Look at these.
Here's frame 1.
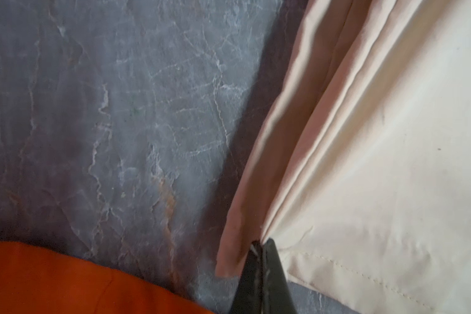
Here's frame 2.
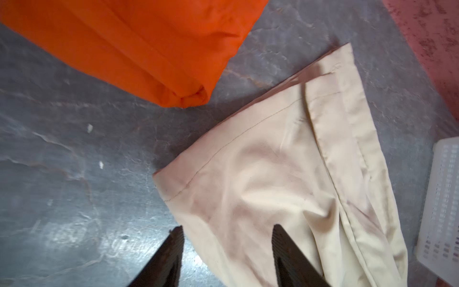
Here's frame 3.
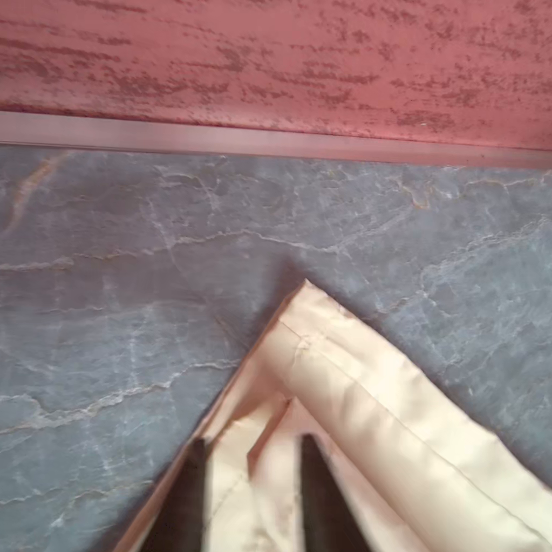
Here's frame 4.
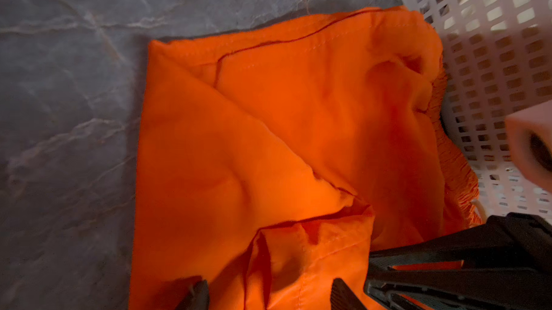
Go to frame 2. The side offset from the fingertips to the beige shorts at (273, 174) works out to 5.4 centimeters right.
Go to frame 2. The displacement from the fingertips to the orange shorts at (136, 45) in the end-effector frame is 6.2 centimeters left, 9.4 centimeters up and 6.9 centimeters forward.
